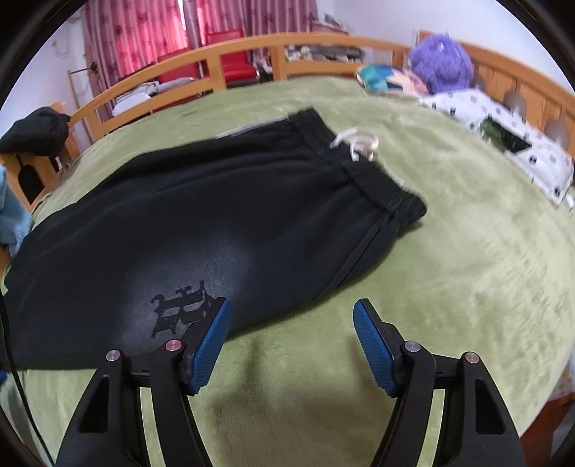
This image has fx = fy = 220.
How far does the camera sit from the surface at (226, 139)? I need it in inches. 13.4 in
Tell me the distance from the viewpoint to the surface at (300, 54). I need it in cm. 121.9 cm
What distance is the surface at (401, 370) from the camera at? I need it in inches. 2.5 in
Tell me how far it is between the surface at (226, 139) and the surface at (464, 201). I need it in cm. 39.1 cm
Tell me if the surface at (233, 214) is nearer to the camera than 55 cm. yes
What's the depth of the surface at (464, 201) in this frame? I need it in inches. 9.8 in
